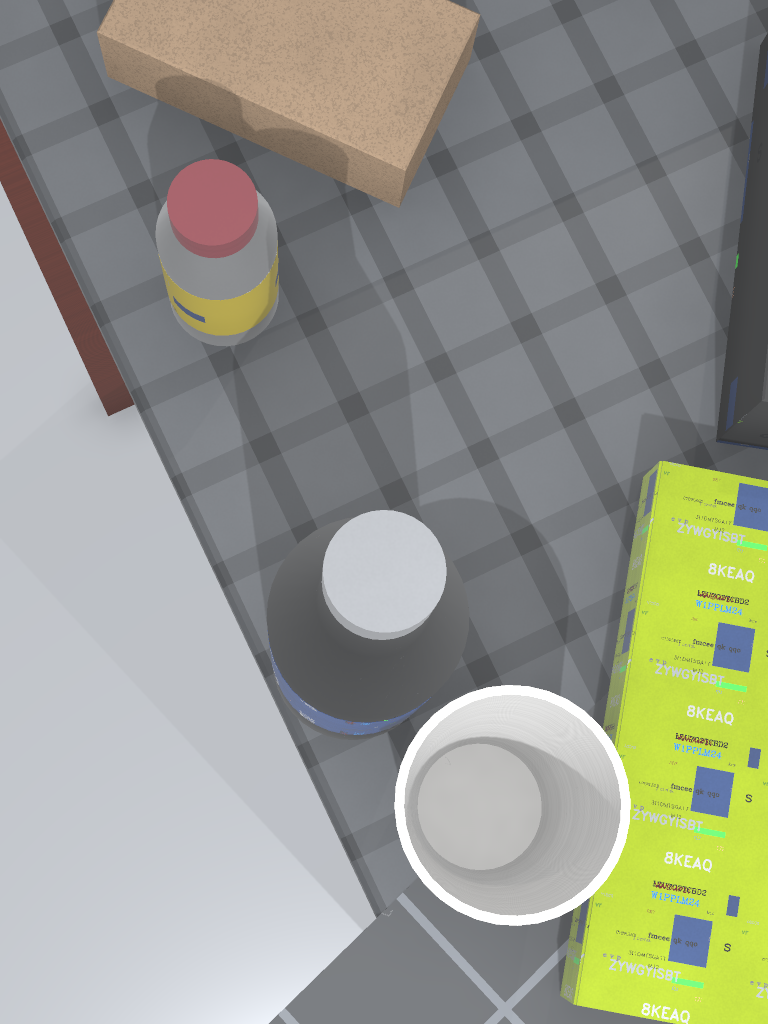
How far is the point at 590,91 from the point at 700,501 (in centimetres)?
17.9

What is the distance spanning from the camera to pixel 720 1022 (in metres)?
0.594

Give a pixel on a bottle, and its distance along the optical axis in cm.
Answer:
(365, 624), 41.2 cm

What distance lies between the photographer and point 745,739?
2.007 ft

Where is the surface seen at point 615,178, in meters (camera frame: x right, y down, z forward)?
(0.092, -0.133, 0.681)

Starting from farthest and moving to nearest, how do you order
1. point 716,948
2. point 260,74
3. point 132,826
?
point 132,826, point 260,74, point 716,948

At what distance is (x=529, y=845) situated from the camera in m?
0.628

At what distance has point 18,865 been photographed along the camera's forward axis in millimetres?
1450

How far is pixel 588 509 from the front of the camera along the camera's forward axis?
25.84 inches

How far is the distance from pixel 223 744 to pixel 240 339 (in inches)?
34.16

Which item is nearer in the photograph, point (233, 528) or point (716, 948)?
point (716, 948)

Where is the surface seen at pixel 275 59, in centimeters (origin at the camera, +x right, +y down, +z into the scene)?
(-4.0, -16.9, 63.9)

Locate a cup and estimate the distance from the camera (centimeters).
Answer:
(512, 805), 63.1 centimeters

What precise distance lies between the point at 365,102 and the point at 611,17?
0.123m

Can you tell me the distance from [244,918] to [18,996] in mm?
198

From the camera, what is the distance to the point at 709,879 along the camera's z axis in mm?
602

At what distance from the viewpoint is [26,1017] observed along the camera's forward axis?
1.428 metres

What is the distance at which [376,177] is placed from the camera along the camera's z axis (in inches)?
25.72

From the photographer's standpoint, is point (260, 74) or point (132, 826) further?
point (132, 826)
